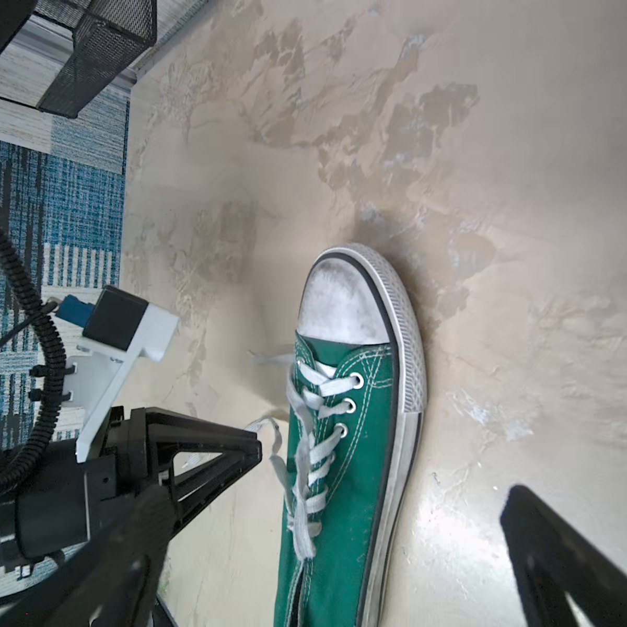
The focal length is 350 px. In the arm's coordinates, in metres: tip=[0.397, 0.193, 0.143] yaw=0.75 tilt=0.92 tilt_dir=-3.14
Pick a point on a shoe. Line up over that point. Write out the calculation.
Shoe: at (358, 371)
Where the gripper would land: (498, 430)
Offset right in the picture ≈ -0.064 m
Offset up in the picture ≈ 0.028 m
Picture right, in the arm's axes = (cos(yaw), sin(yaw)) = (cos(0.75), sin(0.75)) = (0.732, 0.682)
Picture up, in the arm's axes = (-sin(yaw), cos(yaw)) = (-0.682, 0.732)
Move = offset right × picture right + offset up × picture up = -0.064 × (0.732, 0.682) + 0.028 × (-0.682, 0.732) = (-0.066, -0.023) m
New position = tip + move = (0.397, 0.193) + (-0.066, -0.023) = (0.331, 0.170) m
Distance to move = √((-0.066)² + (-0.023)²) = 0.070 m
Lined up before the move (within 0.02 m)? 0.070 ≥ 0.02, so no
